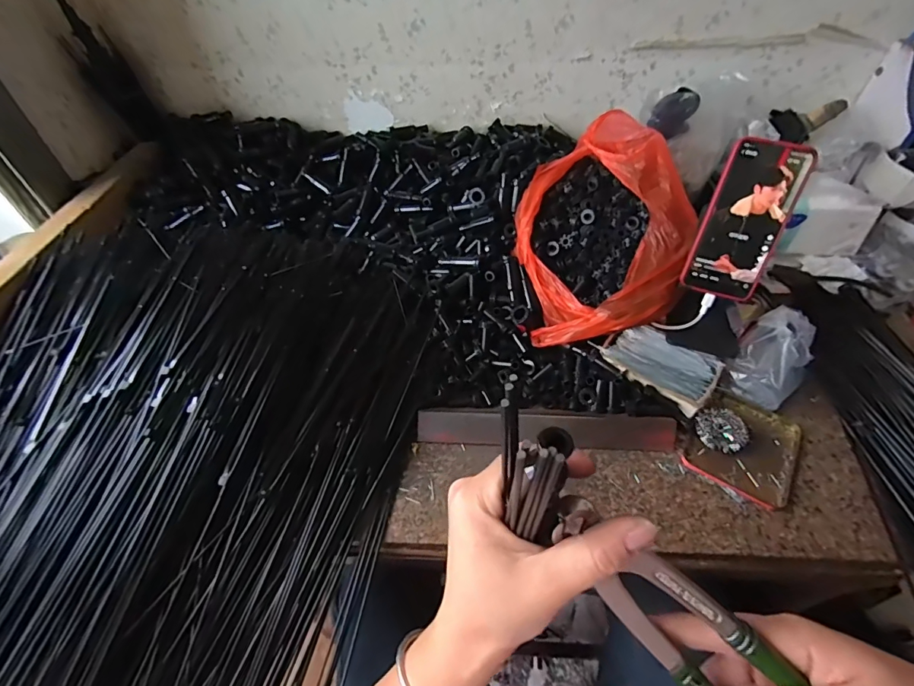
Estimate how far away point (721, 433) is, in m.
0.482
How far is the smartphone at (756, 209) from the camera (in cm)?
47.7
